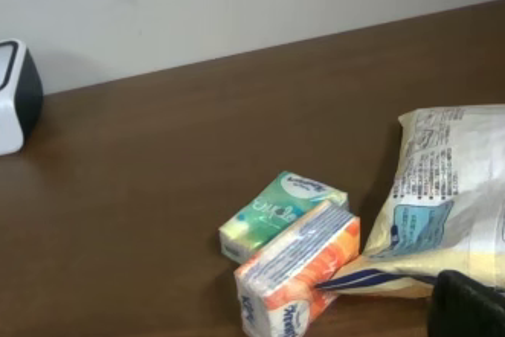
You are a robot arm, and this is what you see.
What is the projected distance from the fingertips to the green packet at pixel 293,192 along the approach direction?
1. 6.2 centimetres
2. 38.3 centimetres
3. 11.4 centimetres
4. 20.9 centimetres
4

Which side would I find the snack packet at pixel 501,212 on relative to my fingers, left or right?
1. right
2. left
1

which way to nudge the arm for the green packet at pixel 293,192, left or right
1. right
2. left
1

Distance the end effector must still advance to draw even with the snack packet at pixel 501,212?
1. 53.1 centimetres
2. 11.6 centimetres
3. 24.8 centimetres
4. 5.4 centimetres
2

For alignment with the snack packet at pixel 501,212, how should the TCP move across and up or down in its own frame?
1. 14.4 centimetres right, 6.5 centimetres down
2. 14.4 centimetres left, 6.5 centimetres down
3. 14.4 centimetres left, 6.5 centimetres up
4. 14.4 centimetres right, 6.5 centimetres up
1

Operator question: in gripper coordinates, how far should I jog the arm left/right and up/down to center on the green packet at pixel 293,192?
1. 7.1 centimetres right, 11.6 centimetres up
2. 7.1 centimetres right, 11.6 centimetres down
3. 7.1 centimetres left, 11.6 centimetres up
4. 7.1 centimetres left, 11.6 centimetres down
2

